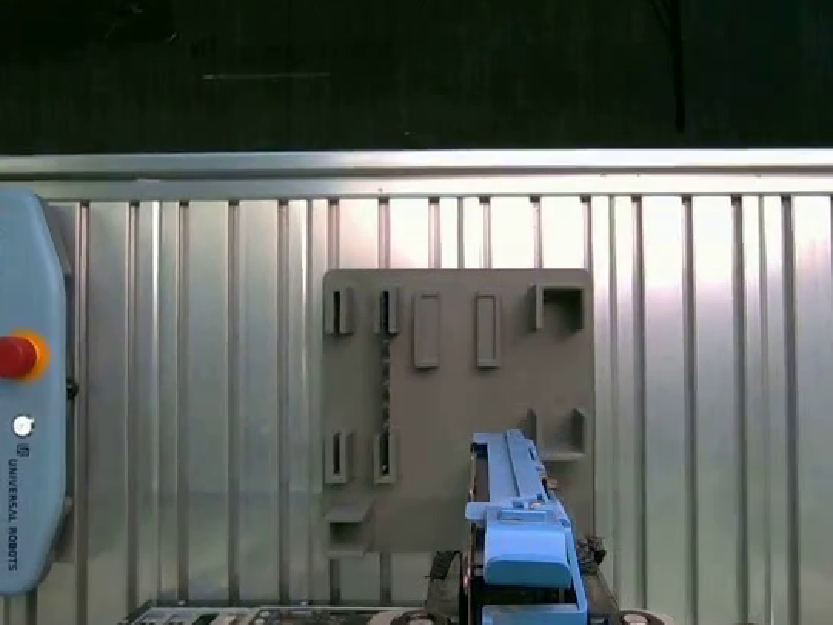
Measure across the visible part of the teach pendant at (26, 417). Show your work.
Physical size ≈ 28.7 cm
Edges: (26, 191), (26, 591)
Apparent size = 591 - 191 = 400 px
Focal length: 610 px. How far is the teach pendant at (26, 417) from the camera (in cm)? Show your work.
Distance = focal length · physical size / apparent size = 610 · 28.7 / 400 = 43.8 cm
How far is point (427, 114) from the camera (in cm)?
129.9
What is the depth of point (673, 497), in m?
0.474
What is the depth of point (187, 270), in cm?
47.7
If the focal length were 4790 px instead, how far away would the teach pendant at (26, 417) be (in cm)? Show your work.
Distance = focal length · physical size / apparent size = 4790 · 28.7 / 400 = 343.7 cm
